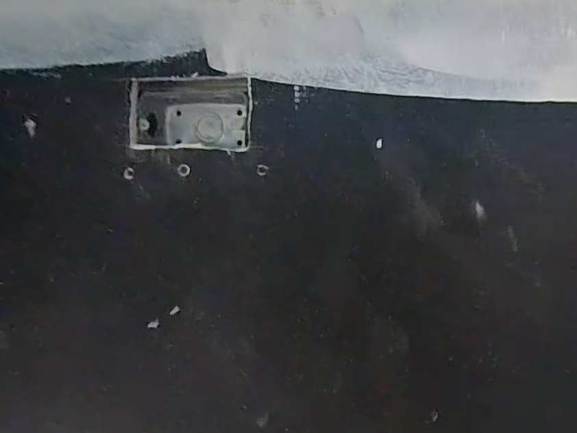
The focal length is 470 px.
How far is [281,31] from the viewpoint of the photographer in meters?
0.365

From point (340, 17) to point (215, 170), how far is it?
155 mm

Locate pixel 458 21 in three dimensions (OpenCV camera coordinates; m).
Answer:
(0.125, -0.143, 0.344)

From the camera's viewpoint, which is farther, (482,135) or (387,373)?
(387,373)

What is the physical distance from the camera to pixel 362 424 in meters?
0.389

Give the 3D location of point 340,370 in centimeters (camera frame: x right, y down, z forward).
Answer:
(4.4, 13.2, 40.0)

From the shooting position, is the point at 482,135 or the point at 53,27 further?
the point at 53,27

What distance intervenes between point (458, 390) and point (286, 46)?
1.011ft

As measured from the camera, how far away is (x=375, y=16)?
35.4 centimetres

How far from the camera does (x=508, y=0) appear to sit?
0.336m

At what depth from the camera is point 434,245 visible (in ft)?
1.220

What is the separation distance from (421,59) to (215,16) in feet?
0.541

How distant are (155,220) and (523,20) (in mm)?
326

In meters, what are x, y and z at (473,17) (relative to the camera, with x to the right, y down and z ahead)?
(0.135, -0.145, 0.341)

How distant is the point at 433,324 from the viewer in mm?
383

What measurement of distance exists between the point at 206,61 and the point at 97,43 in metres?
0.093

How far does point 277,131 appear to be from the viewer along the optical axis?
0.377 meters

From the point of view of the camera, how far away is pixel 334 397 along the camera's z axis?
1.294 ft

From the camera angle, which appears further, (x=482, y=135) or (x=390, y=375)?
(x=390, y=375)

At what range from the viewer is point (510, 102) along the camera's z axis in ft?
1.129

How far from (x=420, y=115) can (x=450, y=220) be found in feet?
0.278
